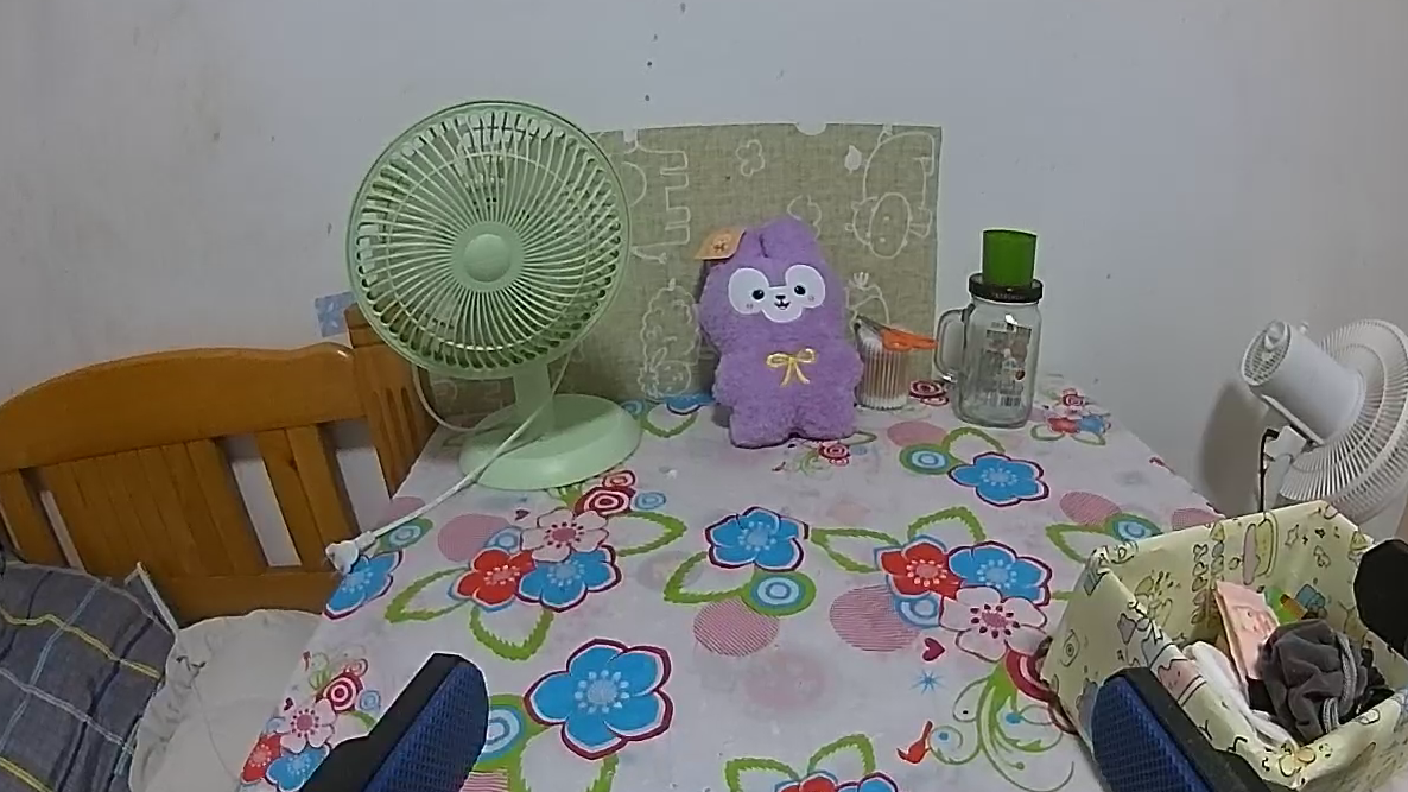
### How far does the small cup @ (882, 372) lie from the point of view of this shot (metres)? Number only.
0.718

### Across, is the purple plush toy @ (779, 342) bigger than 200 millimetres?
no

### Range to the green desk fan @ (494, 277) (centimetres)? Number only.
47.5

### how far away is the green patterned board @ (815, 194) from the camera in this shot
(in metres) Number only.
0.712

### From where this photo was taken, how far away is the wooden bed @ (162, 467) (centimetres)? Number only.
65.8

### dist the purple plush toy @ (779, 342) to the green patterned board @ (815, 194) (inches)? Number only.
7.1

